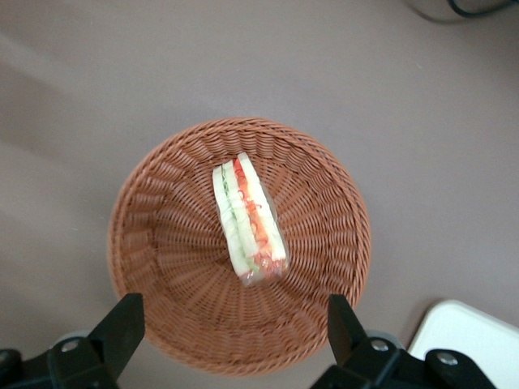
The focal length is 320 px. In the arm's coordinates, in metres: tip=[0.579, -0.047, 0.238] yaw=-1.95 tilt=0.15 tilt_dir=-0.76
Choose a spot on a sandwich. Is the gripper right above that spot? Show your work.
Sandwich: at (247, 220)
Going straight down, the gripper lands at: (240, 254)
Offset right in the image ~ 0.007 m
Offset up in the image ~ 0.028 m
Image right, in the arm's axes = (cos(yaw), sin(yaw)) = (cos(-1.95), sin(-1.95)) = (-0.370, -0.929)
Image up, in the arm's axes = (-sin(yaw), cos(yaw)) = (0.929, -0.370)
Move = offset right * image right + offset up * image up = 0.007 * (-0.370, -0.929) + 0.028 * (0.929, -0.370) = (0.023, -0.017) m
New position = tip + move = (0.579, -0.047) + (0.023, -0.017) = (0.602, -0.064) m
Length of the move = sqrt(0.023**2 + (-0.017)**2) = 0.029 m
Lined up (within 0.02 m)? 0.029 >= 0.02, so no
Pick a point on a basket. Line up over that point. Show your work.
Basket: at (137, 211)
Going straight down, the gripper lands at: (240, 254)
Offset right in the image ~ -0.118 m
Offset up in the image ~ 0.034 m
Image right, in the arm's axes = (cos(yaw), sin(yaw)) = (cos(-1.95), sin(-1.95)) = (-0.370, -0.929)
Image up, in the arm's axes = (-sin(yaw), cos(yaw)) = (0.929, -0.370)
Move = offset right * image right + offset up * image up = -0.118 * (-0.370, -0.929) + 0.034 * (0.929, -0.370) = (0.075, 0.097) m
New position = tip + move = (0.579, -0.047) + (0.075, 0.097) = (0.654, 0.050) m
Length of the move = sqrt(0.075**2 + 0.097**2) = 0.123 m
Lined up already (within 0.02 m)? 0.123 >= 0.02, so no
